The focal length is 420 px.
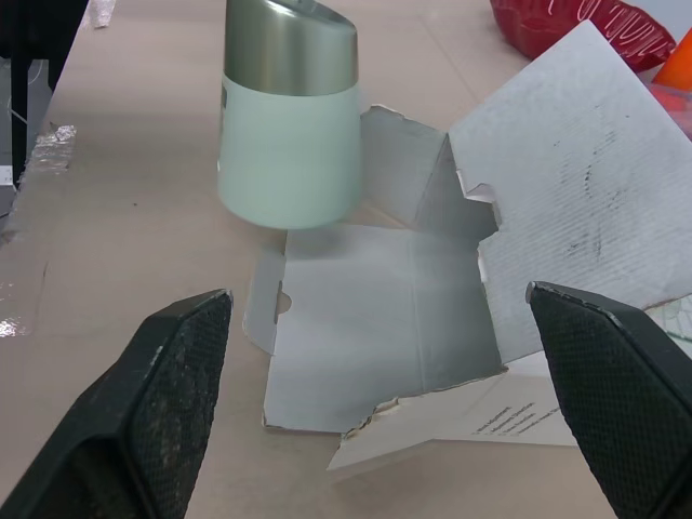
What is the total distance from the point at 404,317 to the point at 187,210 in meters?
0.162

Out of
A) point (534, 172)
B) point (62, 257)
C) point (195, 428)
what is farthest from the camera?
point (62, 257)

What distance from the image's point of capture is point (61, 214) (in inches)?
10.68

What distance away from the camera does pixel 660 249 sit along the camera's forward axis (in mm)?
123

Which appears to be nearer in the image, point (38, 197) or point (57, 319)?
point (57, 319)

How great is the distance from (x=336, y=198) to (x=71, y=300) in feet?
0.519

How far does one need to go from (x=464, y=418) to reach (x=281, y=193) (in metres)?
0.138

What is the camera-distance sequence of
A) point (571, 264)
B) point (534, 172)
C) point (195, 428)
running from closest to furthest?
point (195, 428) < point (571, 264) < point (534, 172)

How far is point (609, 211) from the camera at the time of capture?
14.2 cm

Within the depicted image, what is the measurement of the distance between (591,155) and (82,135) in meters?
0.342

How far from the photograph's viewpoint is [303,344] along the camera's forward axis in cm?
23.5

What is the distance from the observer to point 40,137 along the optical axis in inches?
12.35

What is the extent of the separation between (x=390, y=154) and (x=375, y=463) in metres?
0.183

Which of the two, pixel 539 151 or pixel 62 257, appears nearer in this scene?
pixel 539 151

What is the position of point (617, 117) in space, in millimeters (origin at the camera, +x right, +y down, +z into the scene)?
(102, -54, 157)

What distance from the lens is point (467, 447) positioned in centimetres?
21.1

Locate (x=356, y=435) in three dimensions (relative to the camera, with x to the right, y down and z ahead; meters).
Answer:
(0.003, 0.060, 0.147)

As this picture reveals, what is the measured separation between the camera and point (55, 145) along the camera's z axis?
31.0 centimetres

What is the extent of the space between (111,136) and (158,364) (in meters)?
0.321

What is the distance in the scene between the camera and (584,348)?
0.079 m

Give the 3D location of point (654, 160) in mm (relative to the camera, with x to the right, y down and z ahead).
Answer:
(102, -34, 138)

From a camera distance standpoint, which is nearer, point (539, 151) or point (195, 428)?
point (195, 428)

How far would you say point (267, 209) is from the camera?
22.3 centimetres
